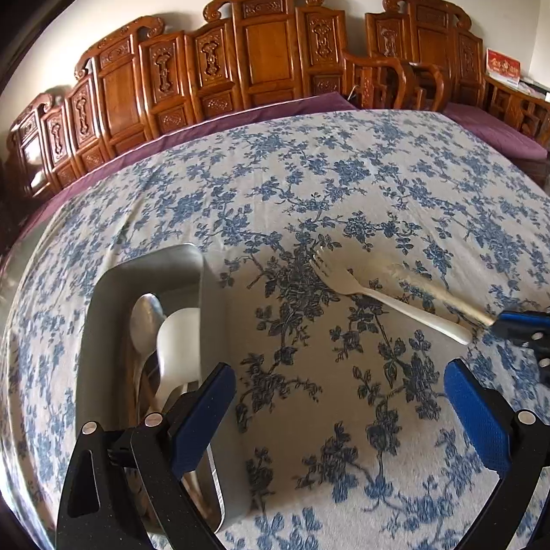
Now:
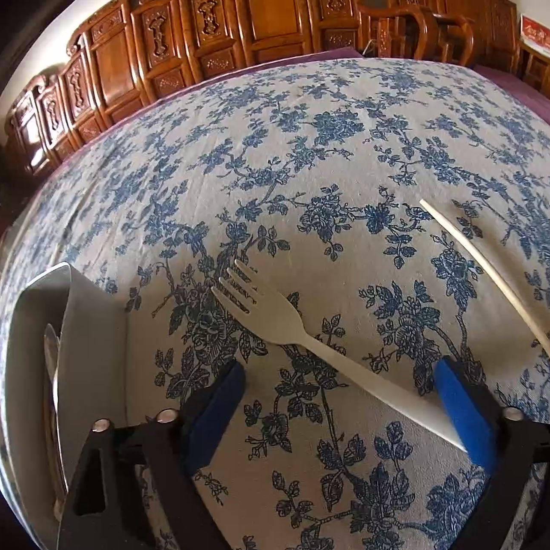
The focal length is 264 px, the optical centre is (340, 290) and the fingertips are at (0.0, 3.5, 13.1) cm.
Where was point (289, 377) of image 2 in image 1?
[355, 311]
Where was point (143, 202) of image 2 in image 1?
[211, 217]
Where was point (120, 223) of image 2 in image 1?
[192, 231]
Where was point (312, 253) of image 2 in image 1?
[355, 248]
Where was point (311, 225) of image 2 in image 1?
[351, 234]
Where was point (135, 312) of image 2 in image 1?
[230, 288]
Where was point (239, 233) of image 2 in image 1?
[306, 238]
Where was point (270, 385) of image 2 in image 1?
[344, 316]
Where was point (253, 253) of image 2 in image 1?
[318, 249]
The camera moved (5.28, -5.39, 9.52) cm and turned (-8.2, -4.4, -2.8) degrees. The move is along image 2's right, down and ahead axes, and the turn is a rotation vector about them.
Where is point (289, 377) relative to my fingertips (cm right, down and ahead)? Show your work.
Same point in image 1: (355, 311)
Lens distortion: small
Without the rotation = (355, 311) rotated by (8.2, 4.4, 2.8) degrees = (375, 274)
Disparity in y = 274 − 377 = -103 px
Pixels from centre = 274 − 290 = -16 px
Depth = (focal length × move down − pixels from centre × move ahead) ÷ disparity = (264 × (-5.39) − (-16) × 9.52) ÷ (-103) = (-1422.96 − (-152.32)) ÷ (-103) = -1270.64 ÷ (-103) = 12.3 cm
Right of the camera ≈ -2.5 cm
Down from the camera ≈ 4.3 cm
Offset = (right, down, depth) − fingertips = (-2.5, 4.3, 12.3) − (0.0, 3.5, 13.1) = (-2.5, 0.8, -0.8) cm
Would the fingertips close on that exact spot? maybe
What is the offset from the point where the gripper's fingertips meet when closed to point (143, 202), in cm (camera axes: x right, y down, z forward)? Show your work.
Same point in image 1: (211, 217)
Lens distortion: too large to triangulate
Depth by eye ≈ 18.2 cm
Right of the camera ≈ -18.0 cm
Down from the camera ≈ -8.0 cm
Offset = (right, down, depth) − fingertips = (-18.0, -8.0, 18.2) − (0.0, 3.5, 13.1) = (-18.0, -11.5, 5.1) cm
Would the fingertips close on that exact spot? no
